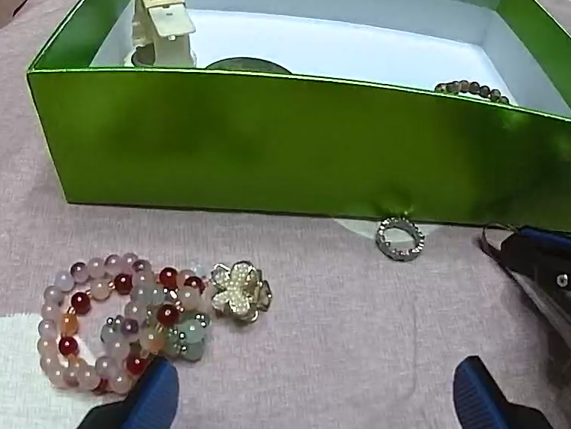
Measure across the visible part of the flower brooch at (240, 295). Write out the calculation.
Physical size ≈ 2.4 cm
Opposite edges: (235, 262), (245, 325)
Size in pixels = √((245 − 235)² + (325 − 262)²) = 64 px
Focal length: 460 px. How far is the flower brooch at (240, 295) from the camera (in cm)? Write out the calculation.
Depth = focal length × physical size / size in pixels = 460 × 2.4 / 64 = 17.2 cm
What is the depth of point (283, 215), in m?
0.208
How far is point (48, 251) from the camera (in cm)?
17.6
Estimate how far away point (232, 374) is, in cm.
15.9
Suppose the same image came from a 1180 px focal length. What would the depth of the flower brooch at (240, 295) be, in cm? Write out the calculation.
Depth = focal length × physical size / size in pixels = 1180 × 2.4 / 64 = 44.2 cm
